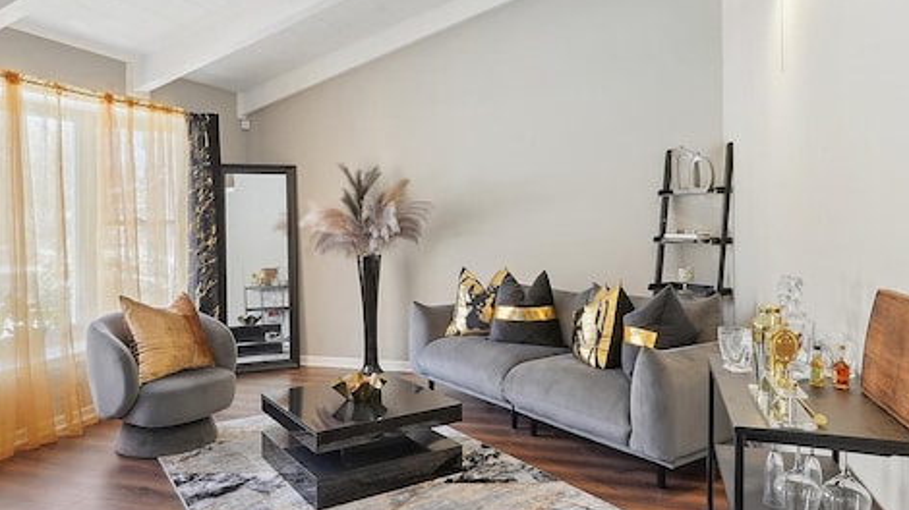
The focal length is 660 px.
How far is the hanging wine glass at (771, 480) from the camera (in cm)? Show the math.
Edges: (777, 445), (769, 507)
Physical span ~ 15.6 cm
Span in pixels = sqrt((777 - 769)**2 + (507 - 445)**2) = 63 px
Distance from the camera = focal length * physical span / span in pixels = 660 * 15.6 / 63 = 163.4 cm
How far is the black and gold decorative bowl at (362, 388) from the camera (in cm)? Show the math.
Edges: (332, 385), (385, 385)
Physical span ~ 27.7 cm
Span in pixels = 385 - 332 = 53 px
Distance from the camera = focal length * physical span / span in pixels = 660 * 27.7 / 53 = 344.9 cm
